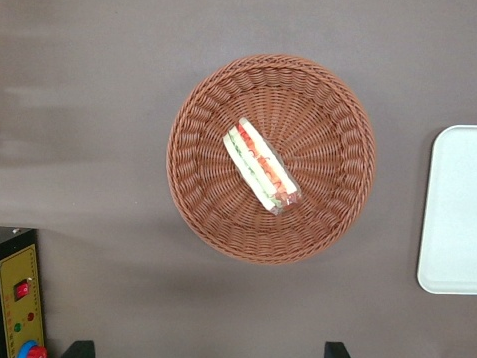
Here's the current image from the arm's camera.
The real width of the basket is roughly 289mm.
The range from the camera to the basket is 567mm.
